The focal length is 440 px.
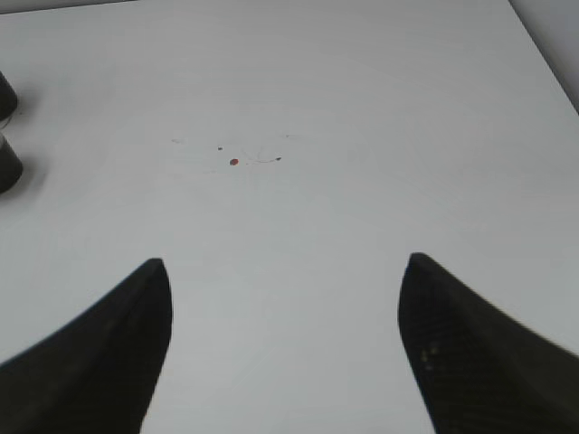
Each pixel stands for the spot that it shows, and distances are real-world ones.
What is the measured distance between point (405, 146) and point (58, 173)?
348 mm

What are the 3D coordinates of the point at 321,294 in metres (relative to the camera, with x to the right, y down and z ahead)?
(0.024, 0.074, 0.351)

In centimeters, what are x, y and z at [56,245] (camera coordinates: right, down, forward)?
(-20.9, 4.0, 39.8)

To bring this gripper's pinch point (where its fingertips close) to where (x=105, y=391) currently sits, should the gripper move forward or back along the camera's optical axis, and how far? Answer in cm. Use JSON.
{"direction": "back", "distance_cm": 4.2}

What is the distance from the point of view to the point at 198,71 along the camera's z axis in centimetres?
53.2

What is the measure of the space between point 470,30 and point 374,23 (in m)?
0.116

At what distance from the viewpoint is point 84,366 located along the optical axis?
0.235 feet

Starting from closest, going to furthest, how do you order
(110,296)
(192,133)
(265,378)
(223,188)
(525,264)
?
(110,296) < (265,378) < (525,264) < (223,188) < (192,133)

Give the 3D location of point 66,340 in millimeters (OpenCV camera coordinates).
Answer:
(-40, 25, 79)

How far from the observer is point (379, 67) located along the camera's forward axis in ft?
1.675

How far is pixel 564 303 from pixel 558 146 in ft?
0.535

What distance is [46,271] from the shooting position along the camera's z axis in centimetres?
38.3

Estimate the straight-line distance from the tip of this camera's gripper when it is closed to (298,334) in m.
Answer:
0.225

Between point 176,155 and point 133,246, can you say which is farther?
point 176,155

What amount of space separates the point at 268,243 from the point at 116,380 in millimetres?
298

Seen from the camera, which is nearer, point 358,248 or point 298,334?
point 298,334

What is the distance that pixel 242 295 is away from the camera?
356mm

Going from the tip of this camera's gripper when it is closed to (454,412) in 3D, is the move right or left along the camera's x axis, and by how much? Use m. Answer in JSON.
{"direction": "right", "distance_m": 0.035}

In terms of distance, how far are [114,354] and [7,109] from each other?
519 millimetres

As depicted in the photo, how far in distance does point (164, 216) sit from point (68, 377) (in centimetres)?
35.0

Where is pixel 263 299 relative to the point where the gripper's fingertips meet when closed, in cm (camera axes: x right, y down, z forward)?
(-2.1, 5.3, 23.1)

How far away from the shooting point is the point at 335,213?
395 millimetres

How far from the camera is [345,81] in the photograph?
50.1 centimetres

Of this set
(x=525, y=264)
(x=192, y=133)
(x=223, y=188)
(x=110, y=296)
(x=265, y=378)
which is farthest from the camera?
(x=192, y=133)

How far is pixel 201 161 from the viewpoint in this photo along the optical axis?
1.460 ft

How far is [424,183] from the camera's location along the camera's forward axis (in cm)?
40.7

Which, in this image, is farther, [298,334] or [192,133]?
[192,133]
